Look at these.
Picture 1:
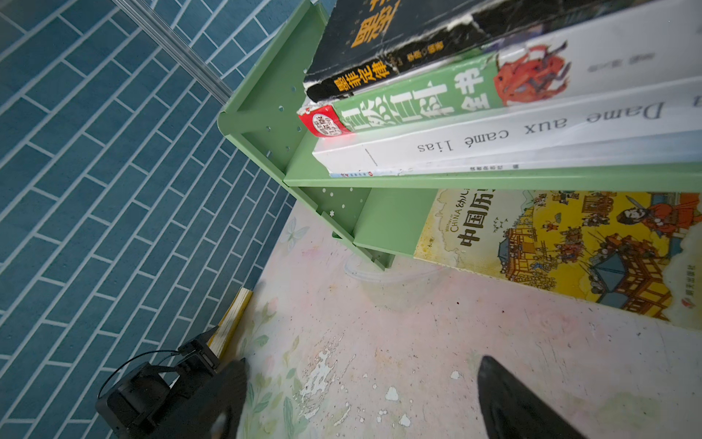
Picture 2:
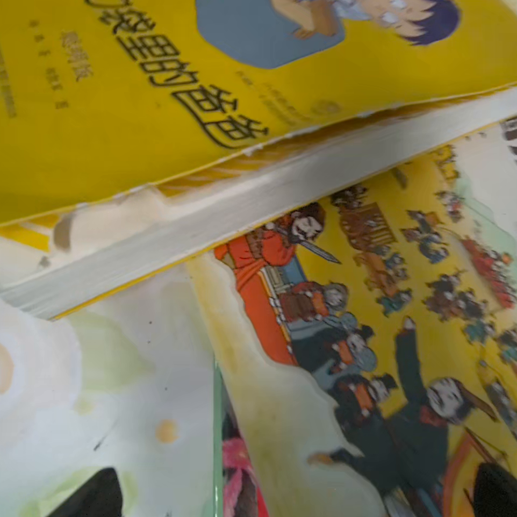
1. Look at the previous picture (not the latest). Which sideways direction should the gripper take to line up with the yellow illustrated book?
right
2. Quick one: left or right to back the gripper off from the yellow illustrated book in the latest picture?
right
